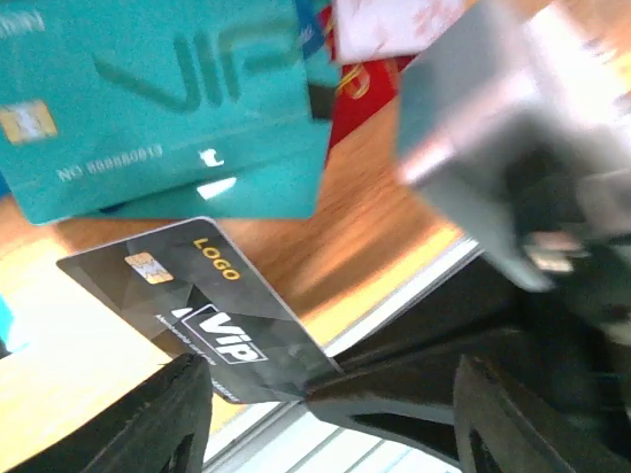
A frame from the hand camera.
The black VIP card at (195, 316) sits 134 mm from the camera.
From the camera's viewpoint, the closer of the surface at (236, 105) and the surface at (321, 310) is the surface at (236, 105).
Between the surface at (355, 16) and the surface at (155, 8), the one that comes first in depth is the surface at (155, 8).
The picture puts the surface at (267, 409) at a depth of 196 mm.
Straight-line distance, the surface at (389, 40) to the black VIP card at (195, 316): 110 mm.
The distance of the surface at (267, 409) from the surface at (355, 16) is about 158 mm.
